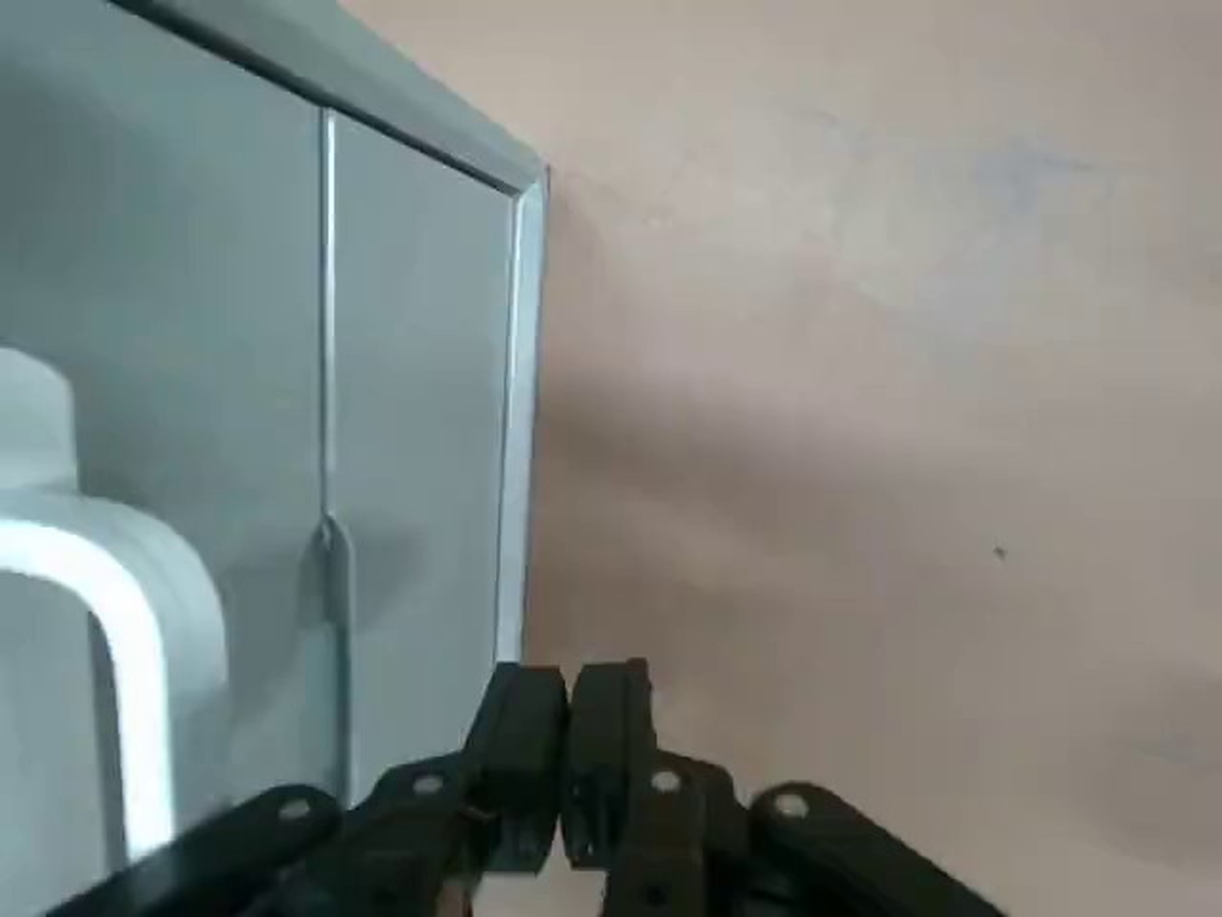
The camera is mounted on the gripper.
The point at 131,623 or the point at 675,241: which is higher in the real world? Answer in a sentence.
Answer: It's the point at 131,623.
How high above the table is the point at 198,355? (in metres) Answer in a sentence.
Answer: It's 0.209 metres up.
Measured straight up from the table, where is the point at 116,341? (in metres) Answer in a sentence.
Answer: Its height is 0.227 metres.
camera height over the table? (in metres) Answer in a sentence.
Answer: The camera is at 0.334 metres.
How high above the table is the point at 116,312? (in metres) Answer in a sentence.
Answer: It's 0.227 metres up.
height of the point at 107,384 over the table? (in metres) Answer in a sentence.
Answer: It's 0.230 metres up.
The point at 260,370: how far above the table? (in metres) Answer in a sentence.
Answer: Its height is 0.191 metres.
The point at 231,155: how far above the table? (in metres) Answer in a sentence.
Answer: It's 0.199 metres up.
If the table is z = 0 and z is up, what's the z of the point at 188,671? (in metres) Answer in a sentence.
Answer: Its height is 0.258 metres.
